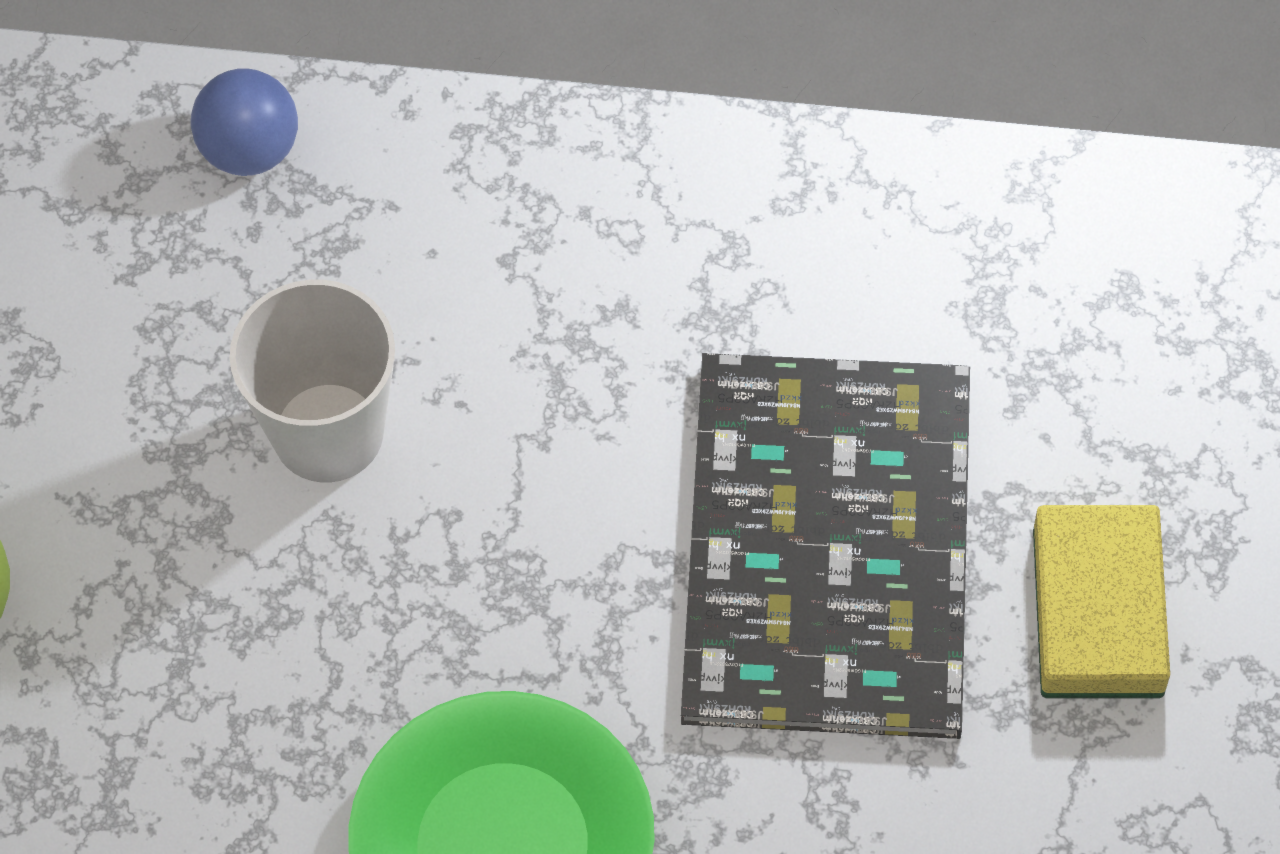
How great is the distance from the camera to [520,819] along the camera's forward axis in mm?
1815

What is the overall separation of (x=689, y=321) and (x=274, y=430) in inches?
9.35

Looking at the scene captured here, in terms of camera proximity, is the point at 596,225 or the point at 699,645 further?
the point at 596,225

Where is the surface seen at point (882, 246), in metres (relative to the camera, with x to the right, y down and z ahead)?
(0.128, -0.095, 1.962)

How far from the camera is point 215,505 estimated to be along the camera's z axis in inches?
74.75

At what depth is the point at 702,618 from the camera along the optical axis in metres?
1.853

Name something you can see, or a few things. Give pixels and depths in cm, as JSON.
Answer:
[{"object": "ball", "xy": [244, 122], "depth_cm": 194.0}, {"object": "cup", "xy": [317, 375], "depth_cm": 191.7}]

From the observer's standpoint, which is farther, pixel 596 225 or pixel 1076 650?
pixel 596 225

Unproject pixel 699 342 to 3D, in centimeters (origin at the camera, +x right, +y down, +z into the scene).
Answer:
(3.1, -4.4, 193.8)

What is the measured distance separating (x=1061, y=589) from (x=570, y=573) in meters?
0.247

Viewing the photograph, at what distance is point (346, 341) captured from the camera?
6.198ft

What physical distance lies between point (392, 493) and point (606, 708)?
16.2cm

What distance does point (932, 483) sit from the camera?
6.186ft

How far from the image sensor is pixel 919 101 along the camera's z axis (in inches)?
115.75

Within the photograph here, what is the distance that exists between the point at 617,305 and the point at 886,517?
0.620ft

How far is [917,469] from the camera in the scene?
1889 mm

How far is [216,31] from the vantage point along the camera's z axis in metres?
2.978
